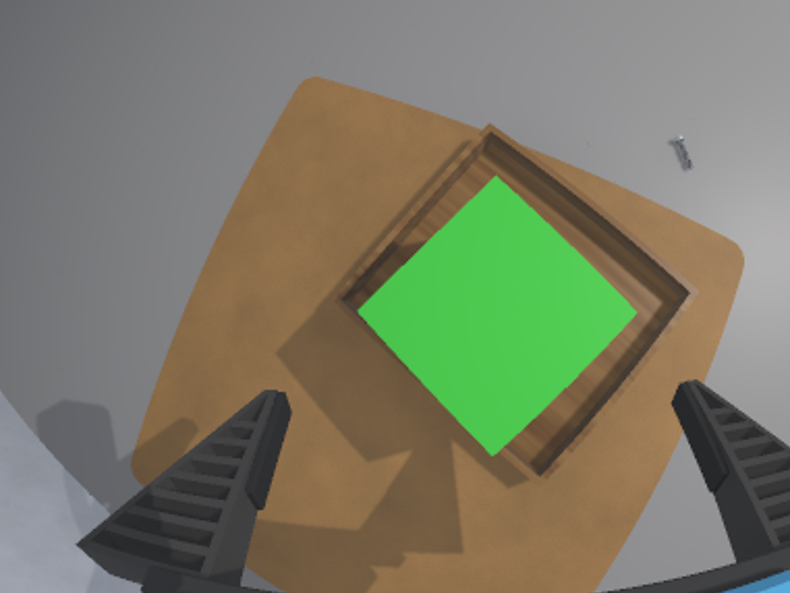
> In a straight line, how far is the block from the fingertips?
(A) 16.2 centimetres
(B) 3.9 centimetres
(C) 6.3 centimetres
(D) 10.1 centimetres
(B)
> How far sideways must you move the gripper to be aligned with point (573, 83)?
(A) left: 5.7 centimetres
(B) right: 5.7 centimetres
(B)
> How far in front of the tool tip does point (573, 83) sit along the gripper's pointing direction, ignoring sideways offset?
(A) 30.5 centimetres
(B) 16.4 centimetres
(B)
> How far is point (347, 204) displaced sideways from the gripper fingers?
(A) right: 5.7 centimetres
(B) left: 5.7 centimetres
(B)
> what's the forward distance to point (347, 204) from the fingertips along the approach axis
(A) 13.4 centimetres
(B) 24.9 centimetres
(A)
